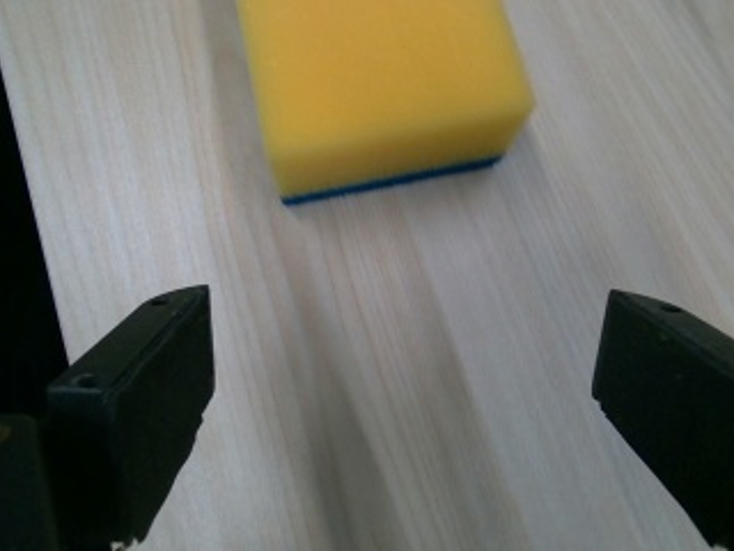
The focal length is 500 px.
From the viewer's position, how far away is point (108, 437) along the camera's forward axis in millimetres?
61

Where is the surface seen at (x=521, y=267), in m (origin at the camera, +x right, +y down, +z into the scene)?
(0.047, -0.002, 0.154)

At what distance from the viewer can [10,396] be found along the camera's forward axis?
0.749 ft

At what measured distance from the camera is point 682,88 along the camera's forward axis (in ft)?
0.552

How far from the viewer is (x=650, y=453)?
0.266 ft

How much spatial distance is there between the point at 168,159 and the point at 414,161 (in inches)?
3.01

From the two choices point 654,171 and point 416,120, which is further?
point 654,171

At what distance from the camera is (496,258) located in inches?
6.07

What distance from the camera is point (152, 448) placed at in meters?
0.070

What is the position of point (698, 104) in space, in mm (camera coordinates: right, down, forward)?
(110, -57, 167)

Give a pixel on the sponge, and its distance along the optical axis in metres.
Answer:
(386, 88), 0.126 metres

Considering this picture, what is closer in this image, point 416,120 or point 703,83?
point 416,120

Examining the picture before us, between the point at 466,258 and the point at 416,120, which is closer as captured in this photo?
the point at 416,120

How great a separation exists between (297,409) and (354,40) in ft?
0.333

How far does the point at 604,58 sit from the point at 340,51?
9.7 cm

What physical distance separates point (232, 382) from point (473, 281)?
0.077m

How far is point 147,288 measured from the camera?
14.6cm

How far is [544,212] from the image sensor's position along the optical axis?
0.158m
